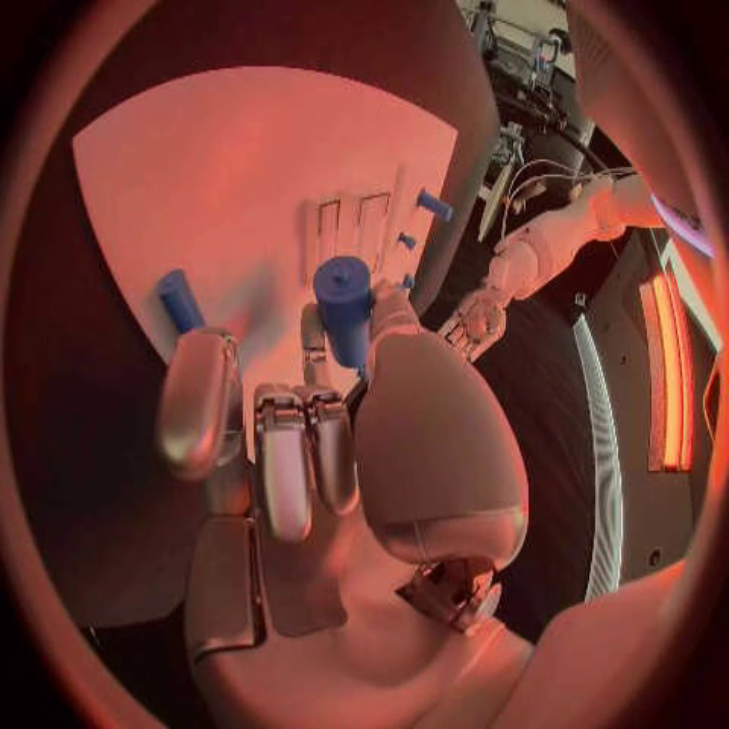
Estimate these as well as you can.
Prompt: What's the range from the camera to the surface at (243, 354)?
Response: 14.0 cm

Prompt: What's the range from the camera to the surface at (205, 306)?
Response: 9.7 cm

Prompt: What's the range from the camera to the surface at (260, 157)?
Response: 7.8 cm

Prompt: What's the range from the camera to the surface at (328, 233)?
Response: 13.1 cm

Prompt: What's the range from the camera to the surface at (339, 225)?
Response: 13.4 cm

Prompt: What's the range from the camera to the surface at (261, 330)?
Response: 14.5 cm

